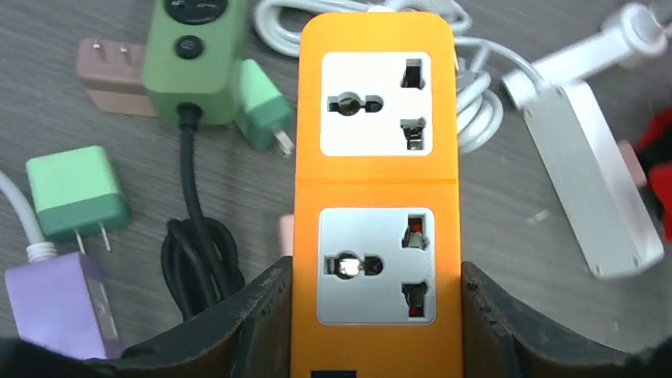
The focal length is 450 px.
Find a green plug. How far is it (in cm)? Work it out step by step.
Position in the image: (81, 208)
Endpoints: (69, 151), (87, 235)
Size in pixels = sqrt((87 - 69)**2 + (235 - 151)**2) = 86 px
Actual size ~ 4.9 cm
Distance = focal length * actual size / size in pixels = 450 * 4.9 / 86 = 25.6 cm
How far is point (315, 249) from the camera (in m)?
0.124
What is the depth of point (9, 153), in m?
0.263
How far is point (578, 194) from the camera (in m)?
0.366
